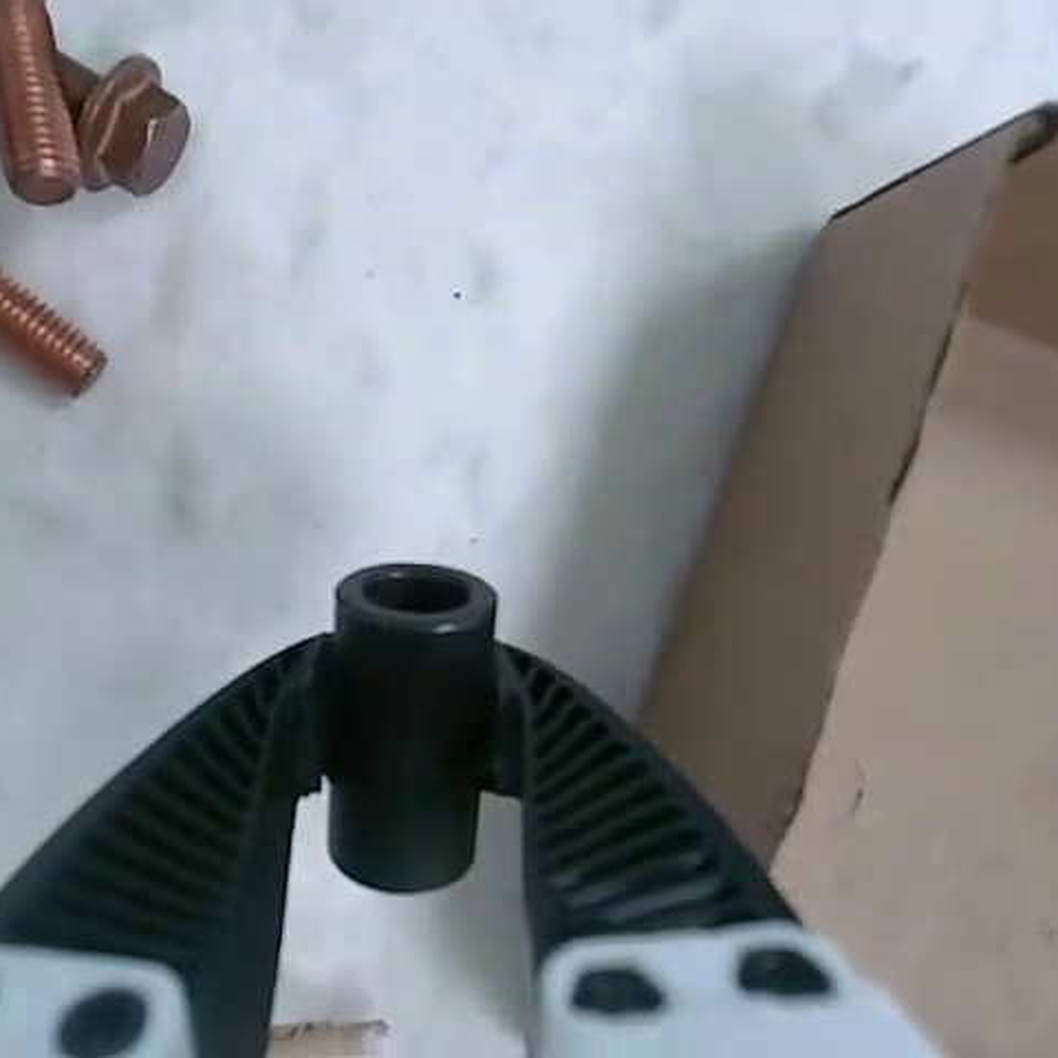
| the black sleeve located at x=413, y=741 overall length (m) | 0.041 |
| the black sleeve located at x=413, y=741_width (m) | 0.021 |
| viewer distance to the white table located at x=371, y=331 (m) | 0.168 |
